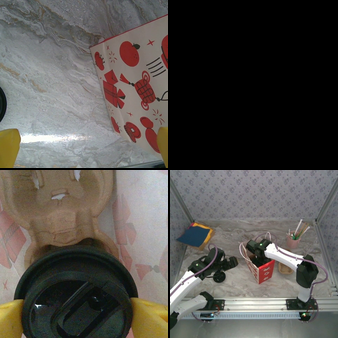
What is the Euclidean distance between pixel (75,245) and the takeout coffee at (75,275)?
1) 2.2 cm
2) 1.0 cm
1)
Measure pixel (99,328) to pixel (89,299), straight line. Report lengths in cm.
2.2 cm
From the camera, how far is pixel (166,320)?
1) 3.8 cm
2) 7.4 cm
2)
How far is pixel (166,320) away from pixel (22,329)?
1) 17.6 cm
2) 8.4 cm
2)
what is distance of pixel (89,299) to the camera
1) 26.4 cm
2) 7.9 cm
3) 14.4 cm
2)
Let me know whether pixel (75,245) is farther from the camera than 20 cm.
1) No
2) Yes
1)
